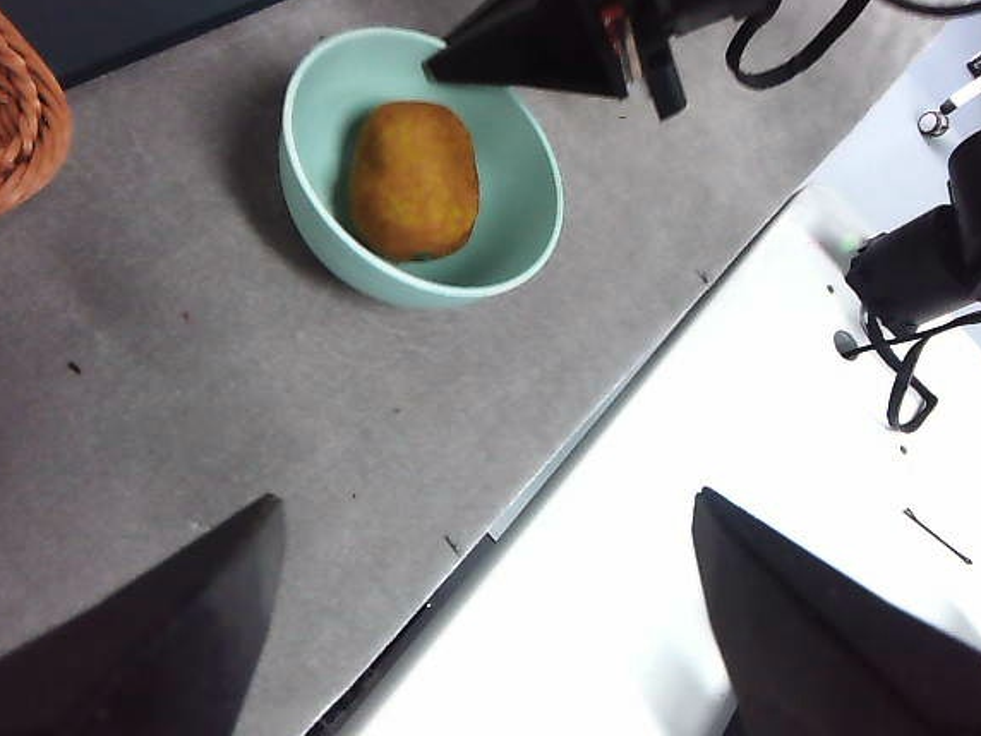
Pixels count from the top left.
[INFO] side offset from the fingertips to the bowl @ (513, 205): 9 millimeters right
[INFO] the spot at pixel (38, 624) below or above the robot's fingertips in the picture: below
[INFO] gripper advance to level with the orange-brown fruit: 213 millimeters
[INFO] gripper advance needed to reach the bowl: 244 millimeters
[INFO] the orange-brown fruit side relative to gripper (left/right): left
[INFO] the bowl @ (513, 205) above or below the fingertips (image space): above
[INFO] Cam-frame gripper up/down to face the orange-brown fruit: up
